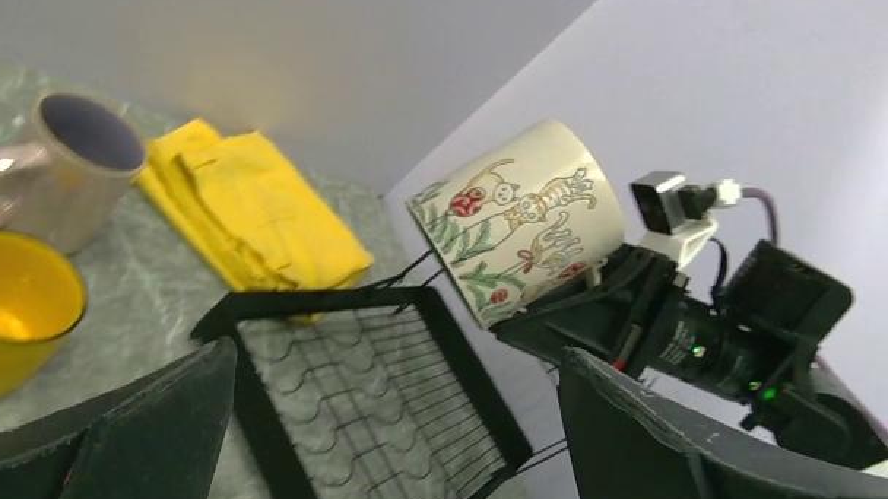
Which side of the frame, left or right, is free of the yellow mug?
Right.
Does the left half of the photo contain more or less of the handle than the right half?
More.
